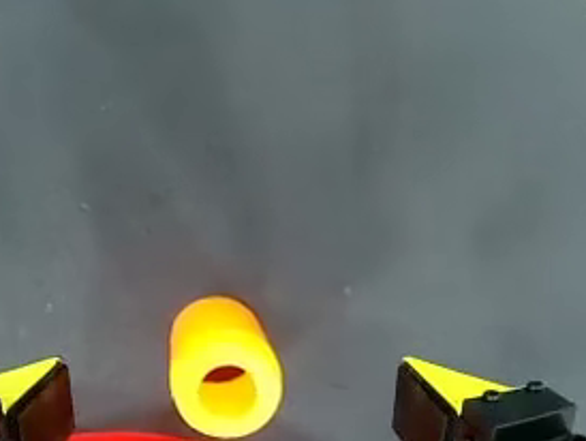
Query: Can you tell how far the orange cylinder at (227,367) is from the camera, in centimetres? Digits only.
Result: 11.3
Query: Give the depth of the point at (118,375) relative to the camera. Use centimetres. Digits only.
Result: 14.7
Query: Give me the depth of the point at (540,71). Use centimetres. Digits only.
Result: 19.1
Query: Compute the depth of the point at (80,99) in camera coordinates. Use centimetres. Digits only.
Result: 14.7
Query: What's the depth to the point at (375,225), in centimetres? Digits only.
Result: 16.8
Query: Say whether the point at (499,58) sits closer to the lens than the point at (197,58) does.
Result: no
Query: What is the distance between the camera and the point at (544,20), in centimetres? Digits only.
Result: 19.4
